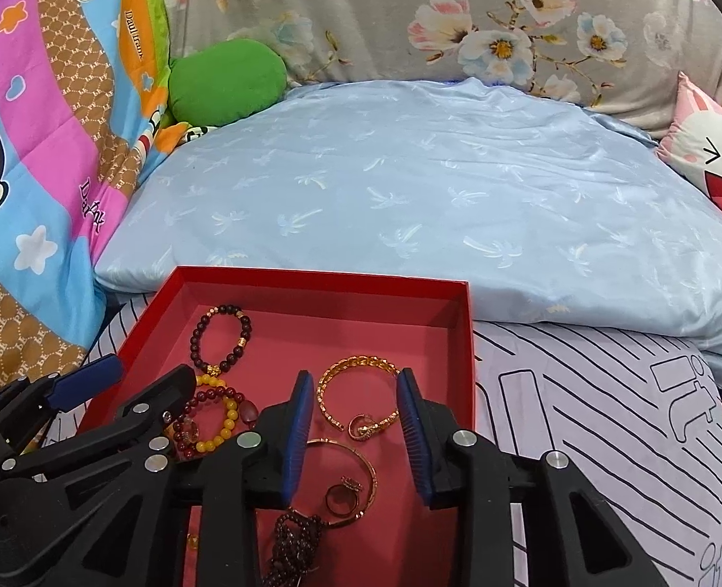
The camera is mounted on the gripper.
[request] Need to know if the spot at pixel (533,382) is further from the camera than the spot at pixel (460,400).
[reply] yes
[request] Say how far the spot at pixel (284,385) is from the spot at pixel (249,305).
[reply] about 8.2cm
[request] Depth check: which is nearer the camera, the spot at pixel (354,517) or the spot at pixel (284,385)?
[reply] the spot at pixel (354,517)
